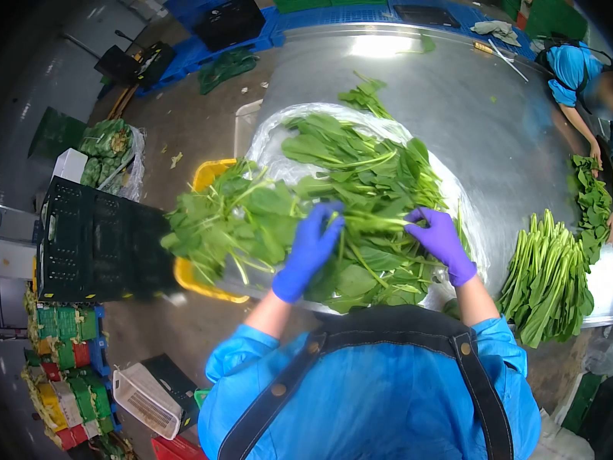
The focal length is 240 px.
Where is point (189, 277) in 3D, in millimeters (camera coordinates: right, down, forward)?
(-513, 203, 934)

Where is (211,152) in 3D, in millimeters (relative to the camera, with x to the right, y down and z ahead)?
(-830, -686, 1880)

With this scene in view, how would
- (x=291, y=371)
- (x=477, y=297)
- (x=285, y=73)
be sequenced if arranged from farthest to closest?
(x=285, y=73)
(x=477, y=297)
(x=291, y=371)

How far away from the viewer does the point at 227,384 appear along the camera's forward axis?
0.638ft

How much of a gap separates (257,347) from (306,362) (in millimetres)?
122

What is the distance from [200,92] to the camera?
1.656m

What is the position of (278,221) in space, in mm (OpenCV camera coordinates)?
(-64, -18, 538)

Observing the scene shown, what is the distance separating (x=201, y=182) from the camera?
98.1cm

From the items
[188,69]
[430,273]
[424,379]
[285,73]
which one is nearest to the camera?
[424,379]

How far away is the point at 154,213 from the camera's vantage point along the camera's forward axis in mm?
1379

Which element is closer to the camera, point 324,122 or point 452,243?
point 452,243

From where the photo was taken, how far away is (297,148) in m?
0.617

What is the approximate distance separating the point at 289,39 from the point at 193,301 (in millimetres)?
1728

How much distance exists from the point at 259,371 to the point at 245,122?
1477 millimetres

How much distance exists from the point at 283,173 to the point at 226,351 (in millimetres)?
472

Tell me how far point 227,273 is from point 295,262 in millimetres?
375

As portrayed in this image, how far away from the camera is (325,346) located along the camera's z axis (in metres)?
0.244

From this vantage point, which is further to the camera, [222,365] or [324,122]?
[324,122]

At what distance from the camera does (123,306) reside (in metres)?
1.691

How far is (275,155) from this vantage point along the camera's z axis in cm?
67.2

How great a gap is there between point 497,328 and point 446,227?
196 mm

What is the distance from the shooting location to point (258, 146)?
643 millimetres
